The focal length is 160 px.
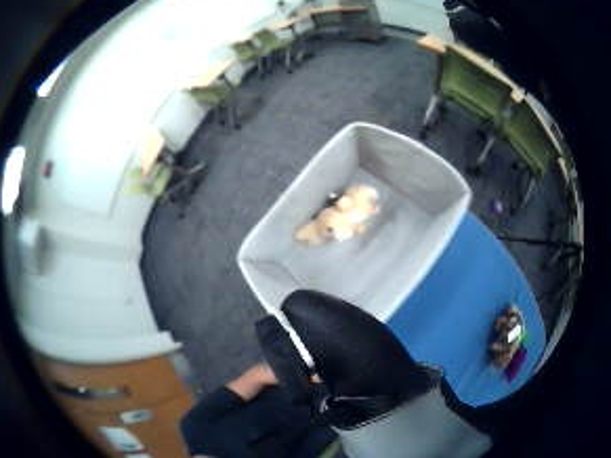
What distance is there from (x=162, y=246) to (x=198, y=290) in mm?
1157

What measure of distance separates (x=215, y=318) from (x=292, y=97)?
2696 mm

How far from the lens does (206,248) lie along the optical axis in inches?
62.84

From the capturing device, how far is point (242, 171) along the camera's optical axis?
161.0cm

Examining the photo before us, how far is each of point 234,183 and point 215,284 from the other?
1.118 m

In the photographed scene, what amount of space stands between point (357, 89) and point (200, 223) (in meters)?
2.386

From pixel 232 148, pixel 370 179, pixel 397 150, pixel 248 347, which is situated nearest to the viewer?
pixel 397 150

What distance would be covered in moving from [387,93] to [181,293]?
332.1 cm

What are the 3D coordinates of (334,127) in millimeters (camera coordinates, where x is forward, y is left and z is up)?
(1357, -310, 936)

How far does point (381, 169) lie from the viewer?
348 mm

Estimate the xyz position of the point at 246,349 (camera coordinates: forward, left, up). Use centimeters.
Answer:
(126.9, 49.2, -116.5)

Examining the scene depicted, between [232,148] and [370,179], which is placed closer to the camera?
[370,179]

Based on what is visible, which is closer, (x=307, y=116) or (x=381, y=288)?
(x=381, y=288)

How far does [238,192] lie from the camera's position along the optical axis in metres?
1.578

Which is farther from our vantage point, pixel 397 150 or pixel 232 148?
pixel 232 148

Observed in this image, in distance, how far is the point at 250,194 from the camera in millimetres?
1516

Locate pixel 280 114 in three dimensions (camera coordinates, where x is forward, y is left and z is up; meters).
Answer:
(1.600, 0.241, 1.328)

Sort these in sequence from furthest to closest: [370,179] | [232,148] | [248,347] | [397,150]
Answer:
[232,148]
[248,347]
[370,179]
[397,150]

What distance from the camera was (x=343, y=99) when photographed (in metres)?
1.388

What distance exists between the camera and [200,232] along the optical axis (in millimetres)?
1670

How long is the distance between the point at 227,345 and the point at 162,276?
1.537 meters

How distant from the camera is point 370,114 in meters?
1.272

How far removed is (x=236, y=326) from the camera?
134.1cm
